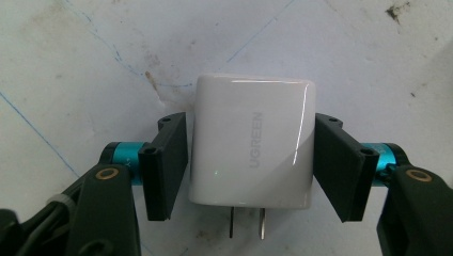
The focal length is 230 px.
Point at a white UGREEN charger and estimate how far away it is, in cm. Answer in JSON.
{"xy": [252, 171], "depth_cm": 8.1}
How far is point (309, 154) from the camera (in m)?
0.083
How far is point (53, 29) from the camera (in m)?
0.114
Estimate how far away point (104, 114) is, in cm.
11.2
